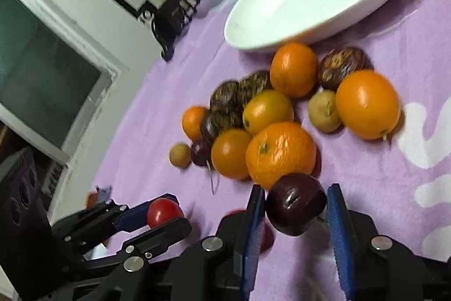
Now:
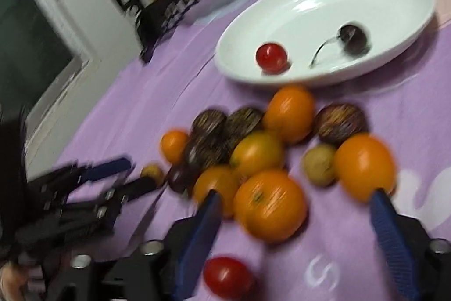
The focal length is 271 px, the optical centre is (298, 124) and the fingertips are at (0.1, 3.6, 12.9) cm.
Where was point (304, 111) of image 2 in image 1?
[304, 62]
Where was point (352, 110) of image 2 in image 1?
[350, 53]
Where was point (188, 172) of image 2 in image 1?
[207, 143]
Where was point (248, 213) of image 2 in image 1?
[257, 165]
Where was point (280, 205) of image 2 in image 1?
[284, 152]
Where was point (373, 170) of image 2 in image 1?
[371, 103]
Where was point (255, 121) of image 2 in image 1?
[263, 83]
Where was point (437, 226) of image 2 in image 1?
[449, 153]
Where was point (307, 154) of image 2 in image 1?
[311, 102]
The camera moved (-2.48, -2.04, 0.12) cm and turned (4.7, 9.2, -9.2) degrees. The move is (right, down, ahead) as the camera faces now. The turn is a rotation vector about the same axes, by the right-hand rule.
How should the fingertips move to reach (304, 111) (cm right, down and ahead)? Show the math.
In image 1: (304, 62)
Lens distortion: small
Without the rotation = (304, 62) rotated by (-4.7, -9.2, 9.2) degrees = (269, 83)
Shift in x = 269 - 304 = -35 px
Pixels from centre = 269 - 298 = -29 px
Depth = (focal length · move right - pixels from centre · move ahead) / shift = (271 · (-2.48) - (-29) · 0.12) / (-35) = (-672.08 - (-3.48)) / (-35) = -668.6 / (-35) = 19.1 cm
Right of the camera = (x - centre x) · depth / focal length = (304 - 298) · 19.1 / 271 = 0.4 cm
Down from the camera = (y - centre y) · depth / focal length = (111 - 124) · 19.1 / 271 = -0.9 cm
Offset = (right, down, depth) - fingertips = (0.4, -0.9, 19.1) - (0.1, 3.6, 12.9) = (0.3, -4.5, 6.2) cm
Between the fingers? no
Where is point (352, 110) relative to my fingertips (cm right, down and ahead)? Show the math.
In image 1: (350, 53)
Lens distortion: small
Without the rotation = (350, 53) rotated by (-4.7, -9.2, 9.2) degrees = (314, 83)
Shift in x = 314 - 352 = -38 px
Pixels from centre = 314 - 298 = 16 px
Depth = (focal length · move right - pixels from centre · move ahead) / shift = (271 · (-2.48) - 16 · 0.12) / (-38) = (-672.08 - 1.92) / (-38) = -674 / (-38) = 17.7 cm
Right of the camera = (x - centre x) · depth / focal length = (352 - 298) · 17.7 / 271 = 3.5 cm
Down from the camera = (y - centre y) · depth / focal length = (110 - 124) · 17.7 / 271 = -0.9 cm
Offset = (right, down, depth) - fingertips = (3.5, -0.9, 17.7) - (0.1, 3.6, 12.9) = (3.4, -4.5, 4.8) cm
Between the fingers? no
